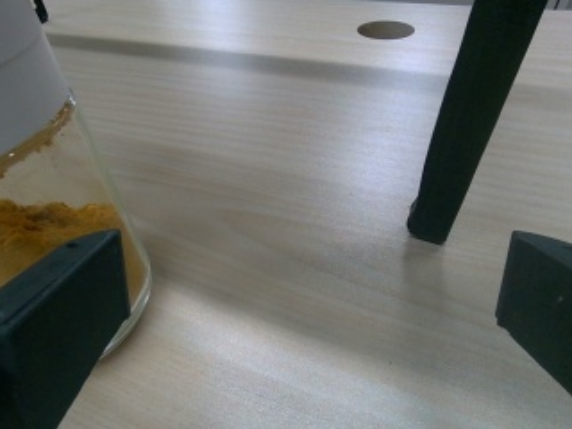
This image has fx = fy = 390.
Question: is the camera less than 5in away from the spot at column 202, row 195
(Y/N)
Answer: N.

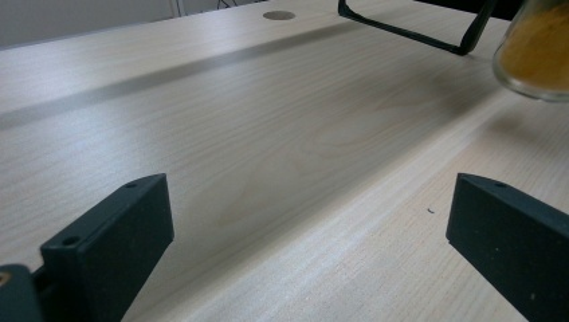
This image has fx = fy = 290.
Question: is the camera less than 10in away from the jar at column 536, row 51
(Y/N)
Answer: Y.

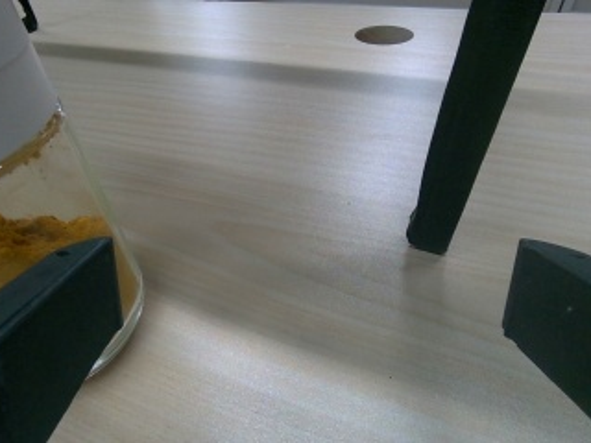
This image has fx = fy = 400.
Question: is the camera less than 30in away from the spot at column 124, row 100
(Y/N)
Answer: Y.

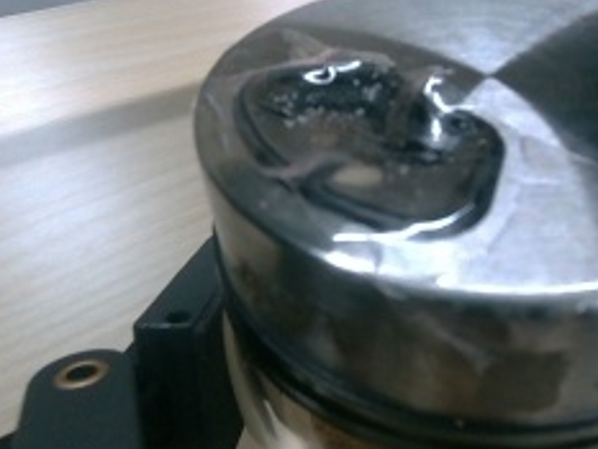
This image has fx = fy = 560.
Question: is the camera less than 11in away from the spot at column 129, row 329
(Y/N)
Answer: Y.

